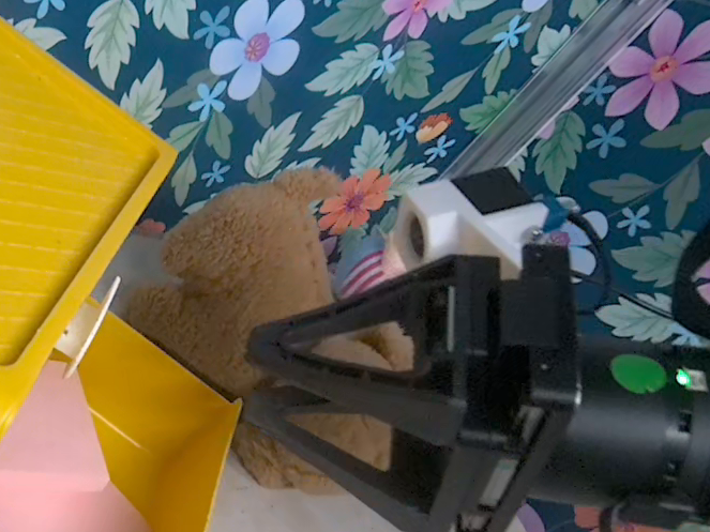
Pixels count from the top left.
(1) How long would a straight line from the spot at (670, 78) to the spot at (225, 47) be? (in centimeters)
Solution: 44.8 cm
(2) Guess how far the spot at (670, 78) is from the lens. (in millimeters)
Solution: 885 mm
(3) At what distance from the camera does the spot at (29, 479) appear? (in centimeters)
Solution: 30.3 cm
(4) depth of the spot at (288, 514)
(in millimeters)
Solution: 572 mm
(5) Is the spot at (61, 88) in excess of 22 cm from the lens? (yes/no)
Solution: yes
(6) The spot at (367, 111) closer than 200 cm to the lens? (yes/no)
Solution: yes
